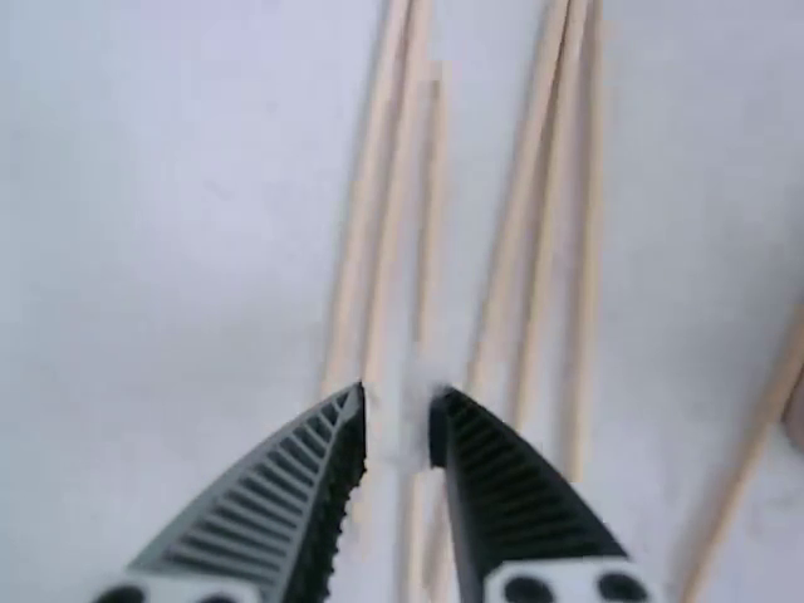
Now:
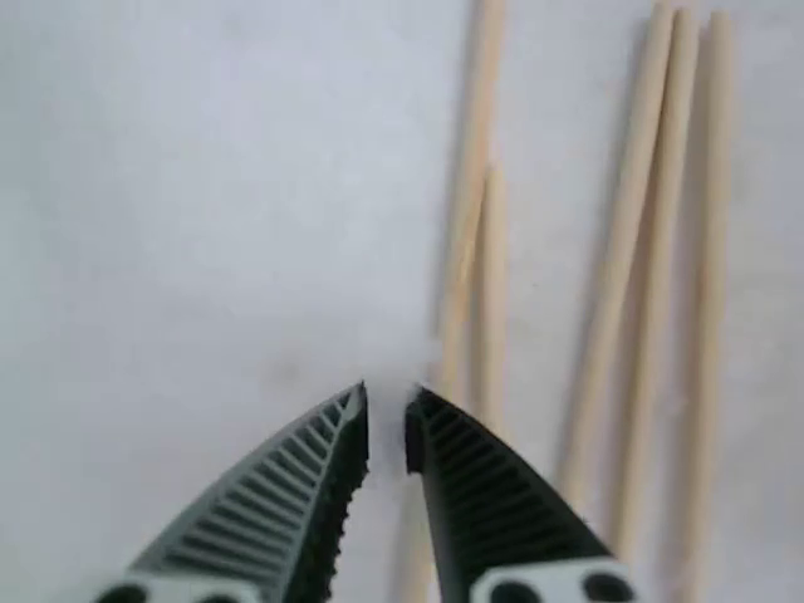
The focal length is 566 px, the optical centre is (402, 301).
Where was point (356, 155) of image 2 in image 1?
[352, 76]
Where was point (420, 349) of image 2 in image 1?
[388, 219]
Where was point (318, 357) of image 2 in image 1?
[312, 222]
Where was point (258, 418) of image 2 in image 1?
[261, 267]
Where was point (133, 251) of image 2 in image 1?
[183, 137]
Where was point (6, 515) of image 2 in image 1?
[51, 339]
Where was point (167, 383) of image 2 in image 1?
[195, 237]
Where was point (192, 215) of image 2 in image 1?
[230, 113]
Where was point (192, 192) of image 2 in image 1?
[232, 97]
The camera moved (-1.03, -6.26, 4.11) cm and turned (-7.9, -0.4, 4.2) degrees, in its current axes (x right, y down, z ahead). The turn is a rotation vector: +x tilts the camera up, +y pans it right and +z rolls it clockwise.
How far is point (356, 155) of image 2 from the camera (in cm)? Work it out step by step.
Same point in image 1: (352, 76)
Lens distortion: small
Without the rotation = (352, 76) rotated by (7.9, 0.4, -4.2) degrees = (332, -15)
Shift in y = -15 − 155 = -170 px
Pixels from centre = -15 − 301 = -316 px
Depth = (focal length × move down − pixels from centre × move ahead) ÷ shift = (566 × (-6.26) − (-316) × 4.11) ÷ (-170) = (-3543.16 − (-1298.76)) ÷ (-170) = -2244.4 ÷ (-170) = 13.2 cm
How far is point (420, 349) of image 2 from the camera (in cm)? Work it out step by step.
Same point in image 1: (388, 219)
Lens distortion: small
Without the rotation = (388, 219) rotated by (7.9, 0.4, -4.2) degrees = (383, 138)
Shift in y = 138 − 349 = -211 px
Pixels from centre = 138 − 301 = -163 px
Depth = (focal length × move down − pixels from centre × move ahead) ÷ shift = (566 × (-6.26) − (-163) × 4.11) ÷ (-211) = (-3543.16 − (-669.93)) ÷ (-211) = -2873.23 ÷ (-211) = 13.6 cm
